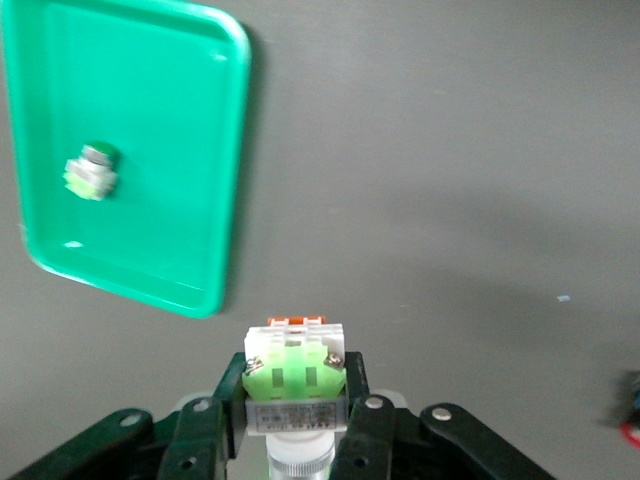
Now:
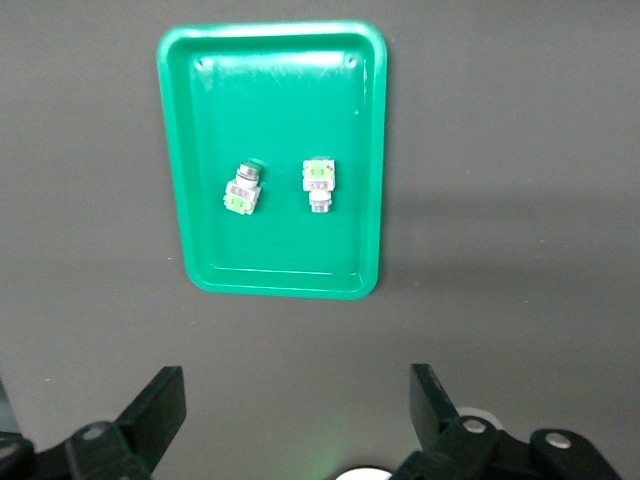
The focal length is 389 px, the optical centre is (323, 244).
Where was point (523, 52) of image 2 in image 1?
[411, 88]
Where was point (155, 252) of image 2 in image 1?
[6, 215]
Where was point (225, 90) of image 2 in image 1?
[85, 55]
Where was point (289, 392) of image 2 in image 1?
[133, 393]
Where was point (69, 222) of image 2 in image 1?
out of view
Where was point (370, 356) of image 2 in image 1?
[216, 378]
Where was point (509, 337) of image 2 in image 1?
hidden
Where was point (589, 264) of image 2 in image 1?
[452, 342]
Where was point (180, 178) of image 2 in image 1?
[23, 143]
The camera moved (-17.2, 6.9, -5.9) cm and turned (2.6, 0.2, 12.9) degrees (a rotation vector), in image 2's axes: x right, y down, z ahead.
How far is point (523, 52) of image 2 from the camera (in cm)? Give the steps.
In image 1: (411, 88)
Lens distortion: small
With the camera's turn undone = (411, 88) rotated by (-2.6, -0.2, -12.9) degrees = (374, 93)
Disparity in x = 374 − 523 = -149 px
Pixels from centre = 374 − 323 = 51 px
Depth = (focal length × move right − pixels from centre × move ahead) / disparity = (389 × (-17.2) − 51 × (-5.9)) / (-149) = (-6690.8 − (-300.9)) / (-149) = -6389.9 / (-149) = 42.9 cm
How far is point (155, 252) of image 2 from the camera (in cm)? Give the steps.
In image 1: (6, 215)
Lens distortion: small
With the camera's turn undone = (6, 215) rotated by (-2.6, -0.2, -12.9) degrees = (7, 304)
Disparity in x = 7 − 155 = -148 px
Pixels from centre = 7 − 323 = -316 px
Depth = (focal length × move right − pixels from centre × move ahead) / disparity = (389 × (-17.2) − (-316) × (-5.9)) / (-148) = (-6690.8 − 1864.4) / (-148) = -8555.2 / (-148) = 57.8 cm
